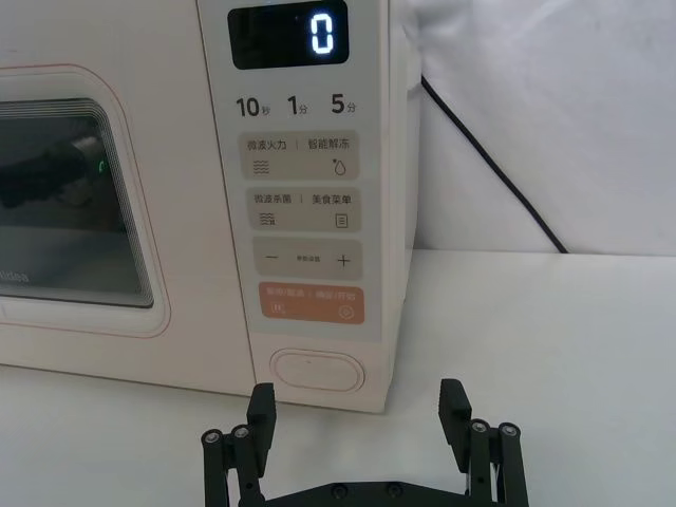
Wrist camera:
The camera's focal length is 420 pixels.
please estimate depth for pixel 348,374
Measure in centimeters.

24.3 centimeters.

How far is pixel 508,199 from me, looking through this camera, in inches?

18.7 inches.

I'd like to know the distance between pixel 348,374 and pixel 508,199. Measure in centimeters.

32.9 centimeters.

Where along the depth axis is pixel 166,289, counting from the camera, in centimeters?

24.9 centimeters.

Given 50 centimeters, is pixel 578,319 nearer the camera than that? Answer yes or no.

Yes.

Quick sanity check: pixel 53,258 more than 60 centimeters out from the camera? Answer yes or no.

No.

